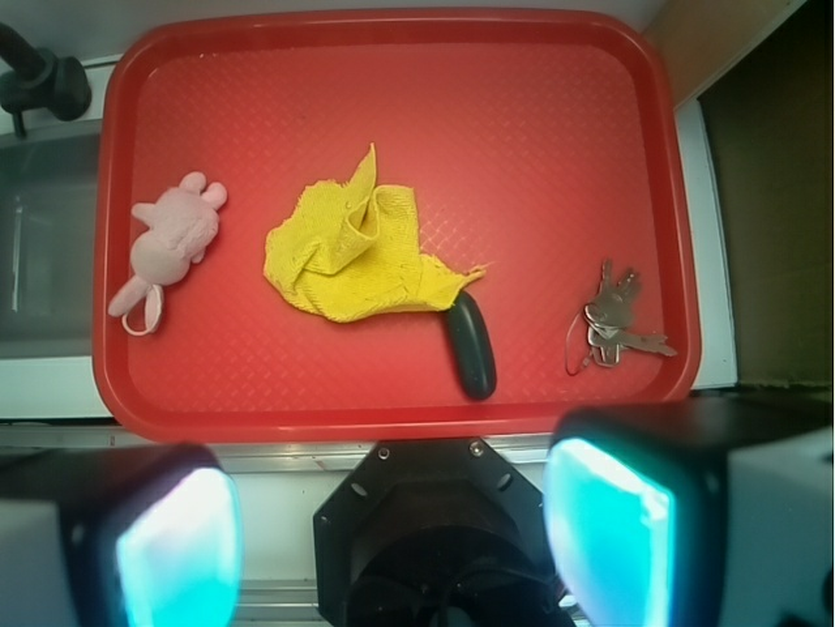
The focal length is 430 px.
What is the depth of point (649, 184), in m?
0.307
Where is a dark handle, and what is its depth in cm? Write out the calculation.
Pixel: (470, 345)
Edges: (458, 295), (483, 400)
Span in pixels = √((483 - 458)² + (400 - 295)²) = 108 px
Physical span ≈ 7.2 cm
Distance = focal length × physical span / span in pixels = 430 × 7.2 / 108 = 28.7 cm
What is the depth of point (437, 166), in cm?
30.6
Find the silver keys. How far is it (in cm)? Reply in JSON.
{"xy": [612, 318], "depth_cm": 28.9}
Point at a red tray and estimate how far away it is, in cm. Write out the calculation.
Pixel: (393, 79)
Edges: (97, 232), (686, 218)
Span in pixels = √((686 - 97)² + (232 - 218)²) = 589 px
Physical span ≈ 41.0 cm
Distance = focal length × physical span / span in pixels = 430 × 41.0 / 589 = 29.9 cm
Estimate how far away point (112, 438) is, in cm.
29.3
